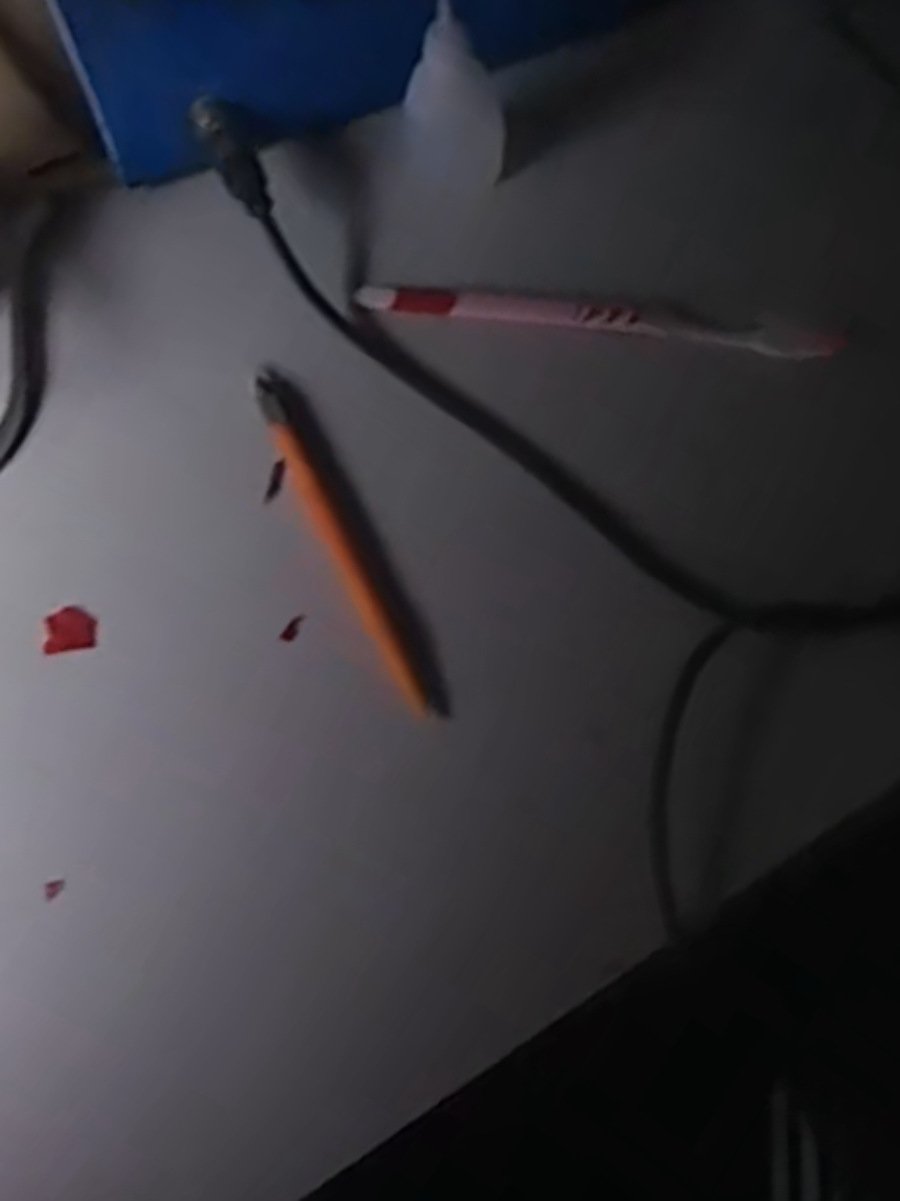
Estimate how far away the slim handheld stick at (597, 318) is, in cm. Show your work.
Edge pixels: (356, 290), (841, 345)
Actual size ≈ 17.5 cm
Size in the image = √((841 − 356)² + (345 − 290)²) = 488 px
Focal length ≈ 1220 px
Depth = focal length × actual size / size in the image = 1220 × 17.5 / 488 = 43.8 cm
